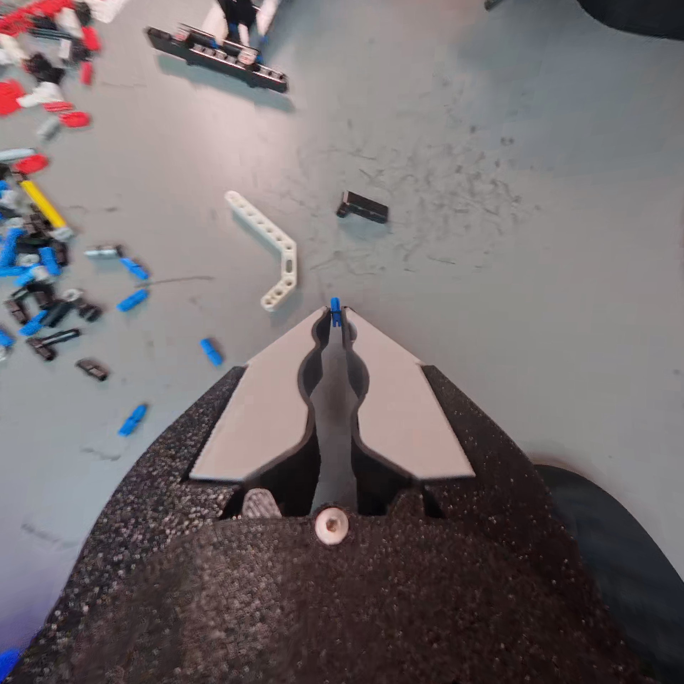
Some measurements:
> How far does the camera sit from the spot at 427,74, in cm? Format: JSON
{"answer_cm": 21.0}
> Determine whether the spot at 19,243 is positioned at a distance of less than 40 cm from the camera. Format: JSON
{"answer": true}
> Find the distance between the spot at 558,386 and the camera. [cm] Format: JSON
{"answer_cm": 16.2}
